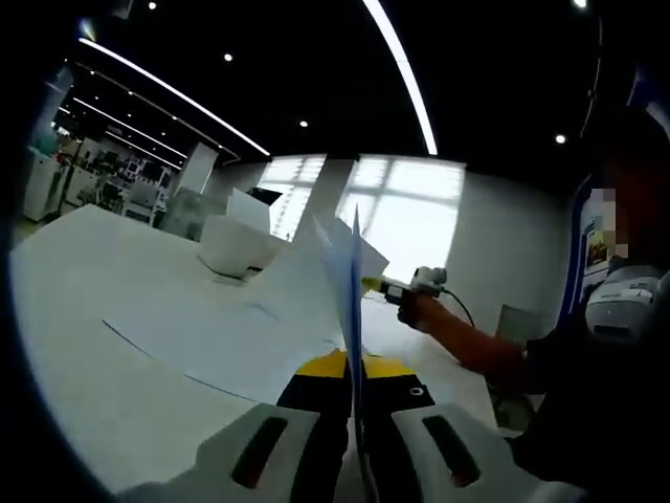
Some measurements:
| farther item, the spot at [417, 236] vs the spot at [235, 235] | the spot at [417, 236] |
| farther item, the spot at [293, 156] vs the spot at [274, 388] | the spot at [293, 156] |
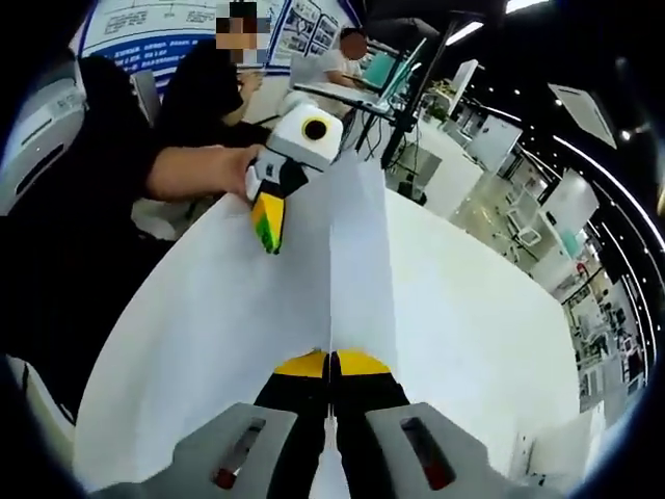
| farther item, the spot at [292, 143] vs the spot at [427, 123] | the spot at [427, 123] |
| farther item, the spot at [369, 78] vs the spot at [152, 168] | the spot at [369, 78] |
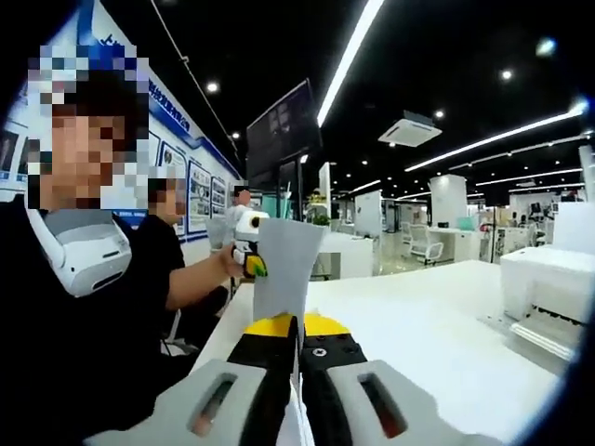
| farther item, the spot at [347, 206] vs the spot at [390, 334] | the spot at [347, 206] |
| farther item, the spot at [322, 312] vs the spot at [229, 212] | the spot at [229, 212] |
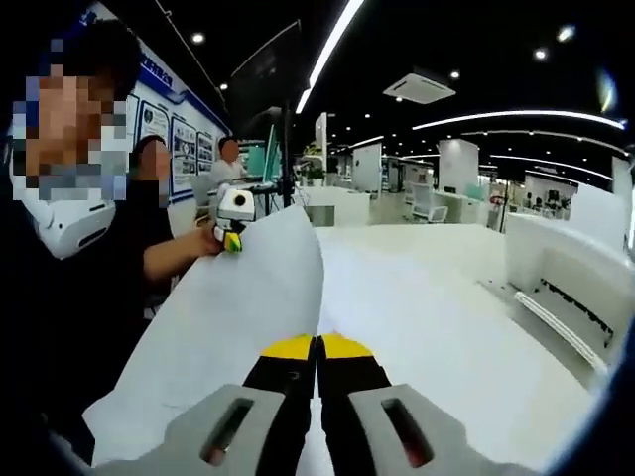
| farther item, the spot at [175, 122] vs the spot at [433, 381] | the spot at [175, 122] |
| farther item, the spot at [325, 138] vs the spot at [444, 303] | the spot at [325, 138] |
